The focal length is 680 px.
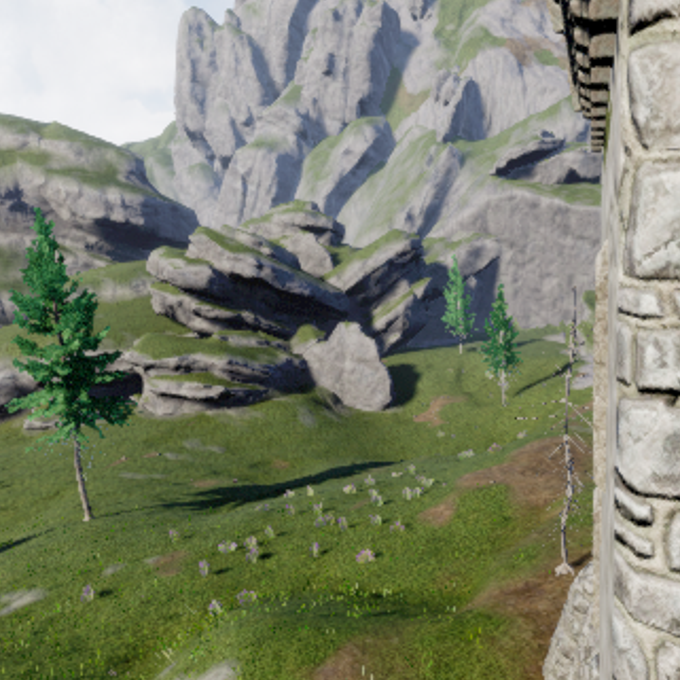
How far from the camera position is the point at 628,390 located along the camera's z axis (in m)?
3.71

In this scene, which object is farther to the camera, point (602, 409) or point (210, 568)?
point (210, 568)

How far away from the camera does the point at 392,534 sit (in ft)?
88.7

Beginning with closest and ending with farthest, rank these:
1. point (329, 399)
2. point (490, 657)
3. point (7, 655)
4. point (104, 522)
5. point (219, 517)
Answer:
point (490, 657) → point (7, 655) → point (219, 517) → point (104, 522) → point (329, 399)

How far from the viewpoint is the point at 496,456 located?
33.7 meters

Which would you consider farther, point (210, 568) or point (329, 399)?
point (329, 399)

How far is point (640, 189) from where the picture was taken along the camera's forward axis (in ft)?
11.3

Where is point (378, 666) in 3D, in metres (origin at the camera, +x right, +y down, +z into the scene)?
(0.98, 8.07, 16.14)

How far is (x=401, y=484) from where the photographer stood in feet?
118

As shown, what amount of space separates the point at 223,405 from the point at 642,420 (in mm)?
58818

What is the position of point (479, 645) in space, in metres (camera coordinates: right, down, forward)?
(3.60, 7.83, 16.42)

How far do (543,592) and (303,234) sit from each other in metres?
62.3

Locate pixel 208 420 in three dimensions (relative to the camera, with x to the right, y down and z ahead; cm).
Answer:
(-1050, 697, 5839)

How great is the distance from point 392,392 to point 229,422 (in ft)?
53.6

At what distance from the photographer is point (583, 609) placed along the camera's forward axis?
42.6 ft

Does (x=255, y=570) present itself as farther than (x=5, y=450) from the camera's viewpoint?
No

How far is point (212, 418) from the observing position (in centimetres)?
5880

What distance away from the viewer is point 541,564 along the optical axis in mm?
20450

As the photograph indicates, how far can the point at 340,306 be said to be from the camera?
72.6 metres

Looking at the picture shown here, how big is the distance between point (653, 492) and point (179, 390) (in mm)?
58149

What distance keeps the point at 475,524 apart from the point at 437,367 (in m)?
45.1

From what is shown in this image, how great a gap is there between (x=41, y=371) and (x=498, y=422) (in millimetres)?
36562

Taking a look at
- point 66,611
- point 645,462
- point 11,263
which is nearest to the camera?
point 645,462
